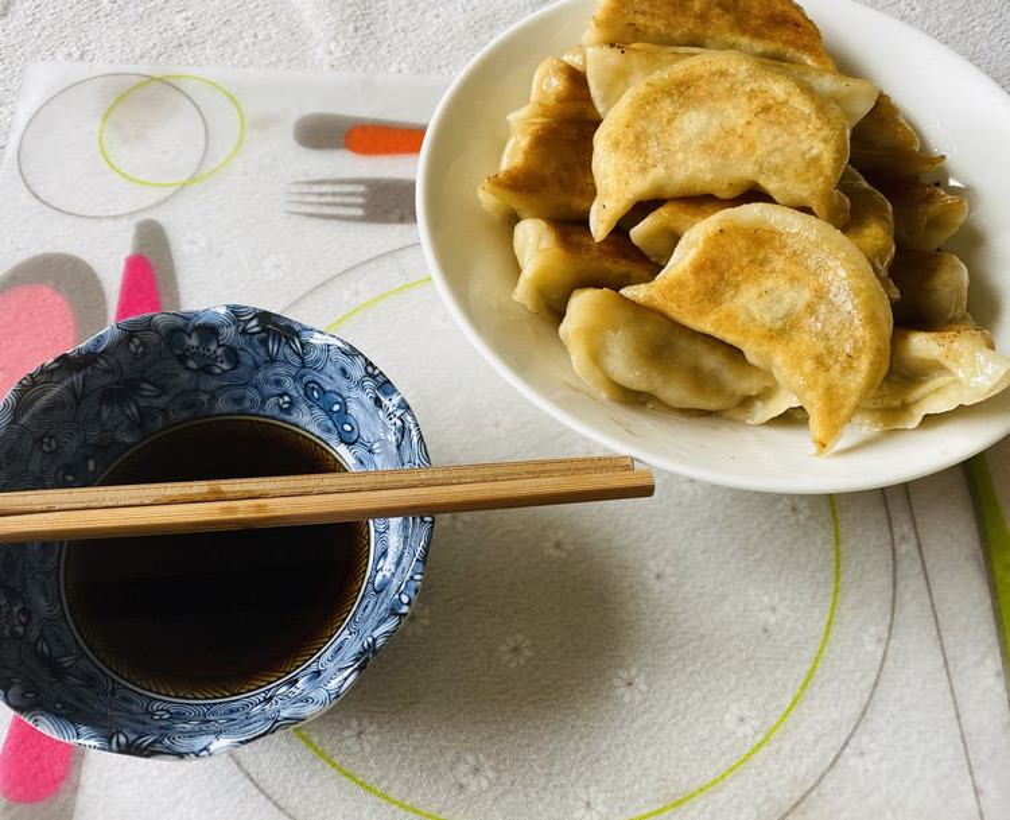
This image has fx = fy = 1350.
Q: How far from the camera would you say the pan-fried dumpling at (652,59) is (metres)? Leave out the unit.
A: 0.424
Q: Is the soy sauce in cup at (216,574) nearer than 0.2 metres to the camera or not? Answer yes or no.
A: no
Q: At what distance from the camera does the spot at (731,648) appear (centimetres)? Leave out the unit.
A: 40.8
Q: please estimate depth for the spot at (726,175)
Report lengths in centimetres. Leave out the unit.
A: 40.9
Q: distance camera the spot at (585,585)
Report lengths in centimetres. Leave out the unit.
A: 41.6
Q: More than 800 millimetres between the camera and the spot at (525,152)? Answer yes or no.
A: no
